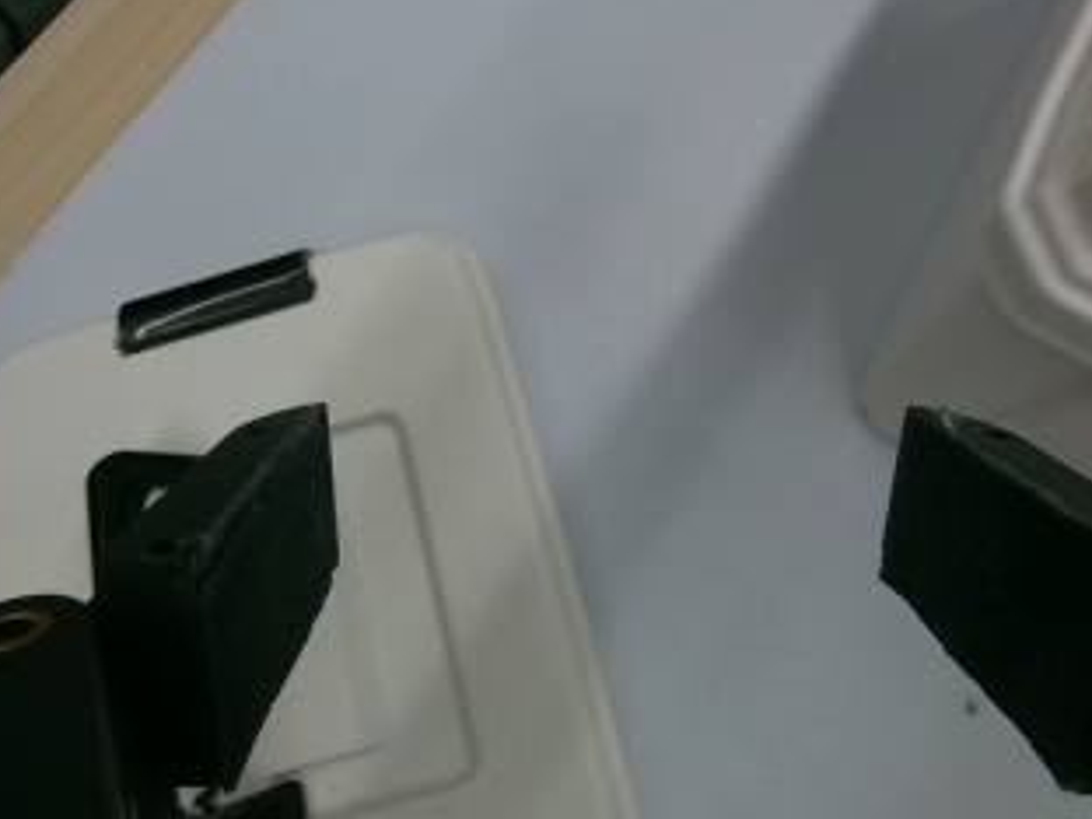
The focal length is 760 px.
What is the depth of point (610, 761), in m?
0.21
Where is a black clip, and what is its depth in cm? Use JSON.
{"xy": [215, 295], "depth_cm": 26.0}
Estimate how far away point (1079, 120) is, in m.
0.13
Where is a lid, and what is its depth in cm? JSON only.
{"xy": [505, 558], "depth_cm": 22.7}
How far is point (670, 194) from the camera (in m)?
0.28
